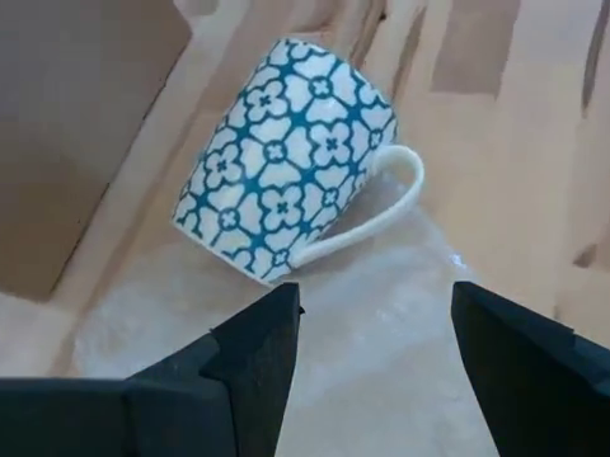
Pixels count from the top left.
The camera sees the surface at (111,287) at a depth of 27.9cm.
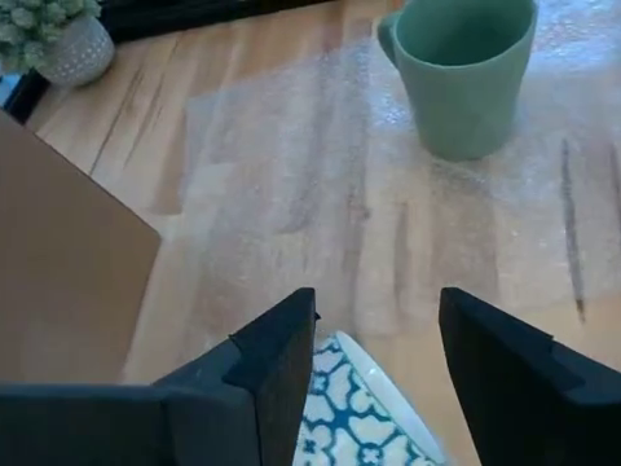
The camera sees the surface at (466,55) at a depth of 31.2cm.
